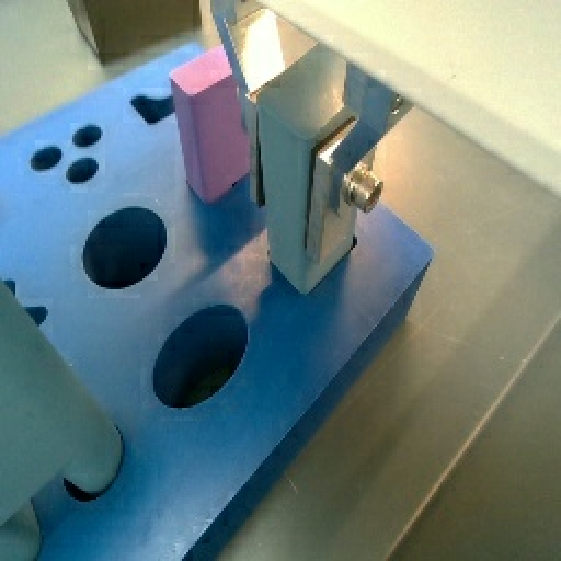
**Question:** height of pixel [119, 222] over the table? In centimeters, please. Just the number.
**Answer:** 4.4

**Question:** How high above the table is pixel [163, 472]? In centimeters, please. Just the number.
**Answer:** 4.9

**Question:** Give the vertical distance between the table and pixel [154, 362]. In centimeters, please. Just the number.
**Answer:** 4.9

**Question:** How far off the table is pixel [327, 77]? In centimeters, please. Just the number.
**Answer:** 11.9

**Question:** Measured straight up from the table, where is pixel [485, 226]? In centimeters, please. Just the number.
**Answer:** 0.0

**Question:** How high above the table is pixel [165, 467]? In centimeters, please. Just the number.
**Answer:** 4.9

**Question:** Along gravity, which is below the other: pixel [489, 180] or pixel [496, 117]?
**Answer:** pixel [489, 180]

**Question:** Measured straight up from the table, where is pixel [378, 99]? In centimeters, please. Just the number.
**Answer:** 13.4

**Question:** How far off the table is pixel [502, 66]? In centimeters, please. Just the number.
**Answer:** 15.6

